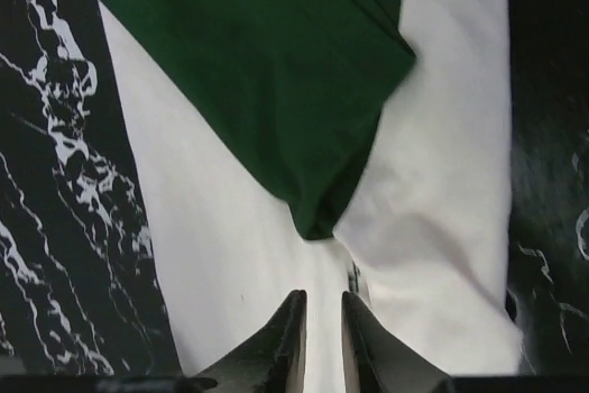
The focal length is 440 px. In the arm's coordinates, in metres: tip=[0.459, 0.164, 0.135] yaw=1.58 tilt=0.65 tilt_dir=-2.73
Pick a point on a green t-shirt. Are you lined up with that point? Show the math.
Green t-shirt: at (290, 60)
Going straight down, the gripper lands at: (377, 230)
Offset right in the image ≈ -0.047 m
Offset up in the image ≈ 0.089 m
Image right, in the arm's axes = (cos(yaw), sin(yaw)) = (cos(1.58), sin(1.58)) = (-0.009, 1.000)
Image up, in the arm's axes = (-sin(yaw), cos(yaw)) = (-1.000, -0.009)
Move = offset right × image right + offset up × image up = -0.047 × (-0.009, 1.000) + 0.089 × (-1.000, -0.009) = (-0.089, -0.048) m
Target = tip + move = (0.459, 0.164) + (-0.089, -0.048) = (0.370, 0.116) m
Length of the move = √((-0.089)² + (-0.048)²) = 0.101 m
Lined up (within 0.02 m)? 0.101 ≥ 0.02, so no
